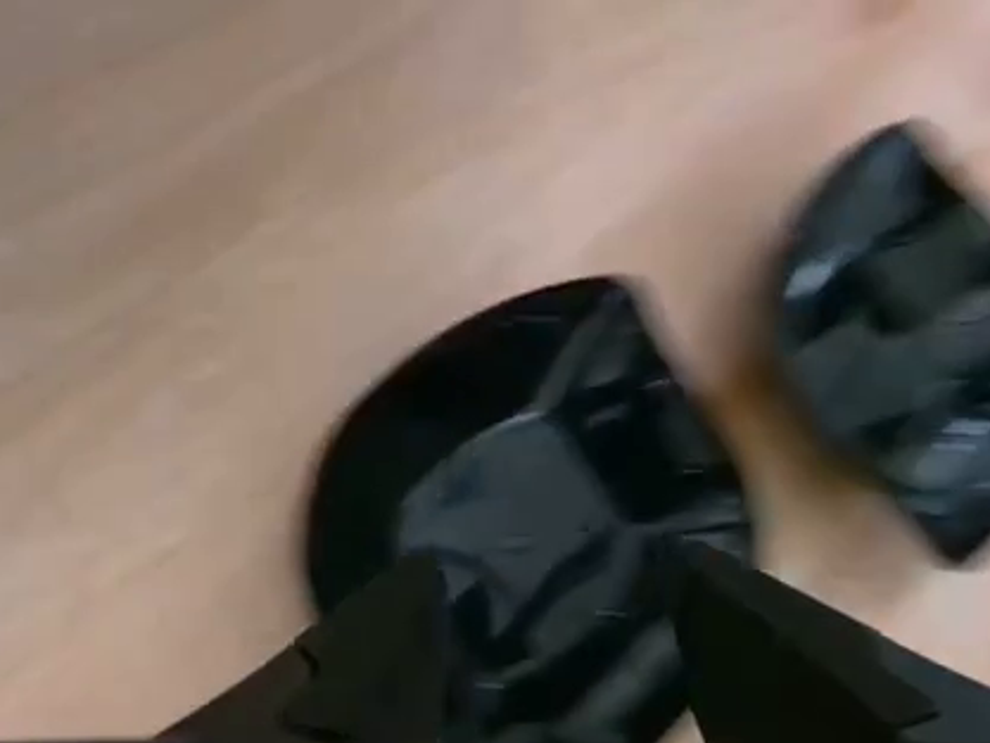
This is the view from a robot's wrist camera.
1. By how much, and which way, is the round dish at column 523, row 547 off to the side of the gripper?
2 millimeters to the left
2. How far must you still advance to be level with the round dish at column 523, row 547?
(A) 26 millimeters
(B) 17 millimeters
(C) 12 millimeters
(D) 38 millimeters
(D) 38 millimeters
